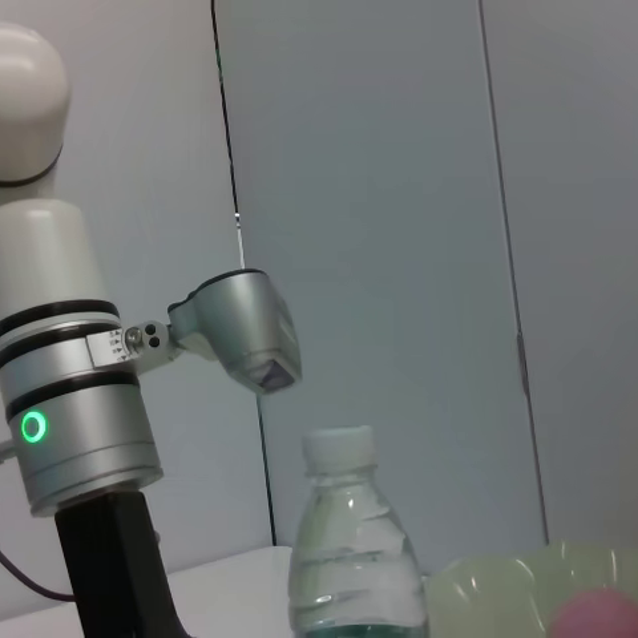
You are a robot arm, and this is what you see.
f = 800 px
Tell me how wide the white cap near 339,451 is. 0.018 m
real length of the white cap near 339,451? 0.030 m
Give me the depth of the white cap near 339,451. 0.341 m
